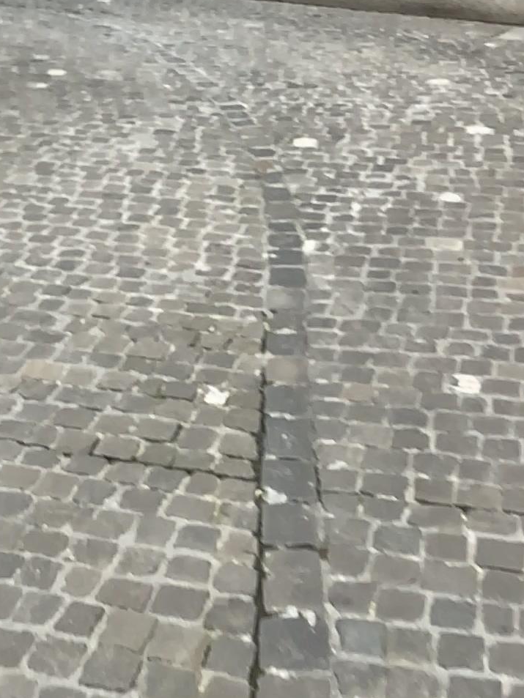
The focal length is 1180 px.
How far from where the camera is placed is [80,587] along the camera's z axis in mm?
2320

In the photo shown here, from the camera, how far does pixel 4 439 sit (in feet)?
9.23

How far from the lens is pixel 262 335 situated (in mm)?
3378

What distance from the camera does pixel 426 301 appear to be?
11.8 ft

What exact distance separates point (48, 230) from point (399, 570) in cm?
213

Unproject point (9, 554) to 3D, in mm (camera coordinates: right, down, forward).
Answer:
(-514, 418, 2402)

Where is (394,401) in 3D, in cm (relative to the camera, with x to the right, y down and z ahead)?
(34, 13, 304)

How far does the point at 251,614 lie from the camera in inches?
89.4

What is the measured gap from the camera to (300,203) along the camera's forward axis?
14.3 ft

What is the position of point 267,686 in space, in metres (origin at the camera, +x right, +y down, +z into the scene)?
(0.01, 0.59, 2.10)

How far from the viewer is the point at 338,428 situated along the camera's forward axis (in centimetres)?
291

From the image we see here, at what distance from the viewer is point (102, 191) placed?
4.42 m

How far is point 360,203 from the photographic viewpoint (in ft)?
14.3
